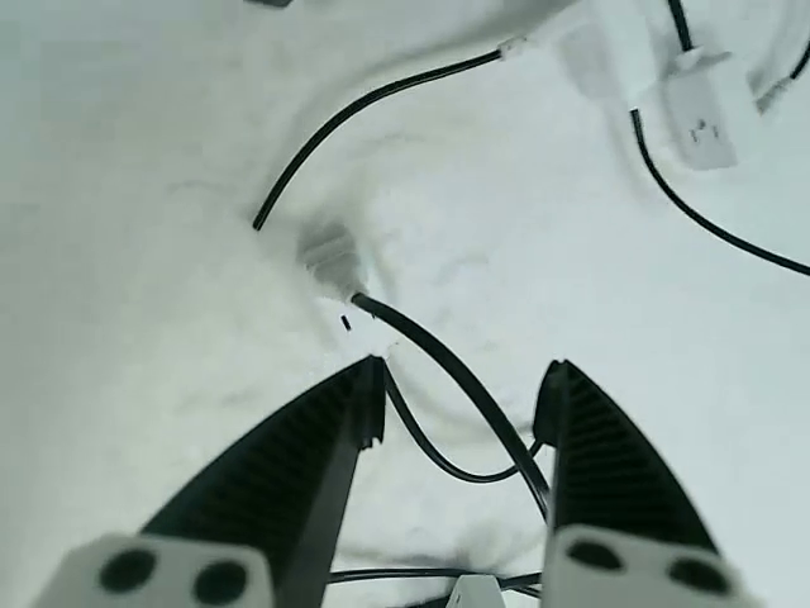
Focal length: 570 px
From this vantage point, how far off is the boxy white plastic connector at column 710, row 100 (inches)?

10.1 in.

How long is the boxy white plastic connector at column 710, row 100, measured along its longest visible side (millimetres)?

54 mm.

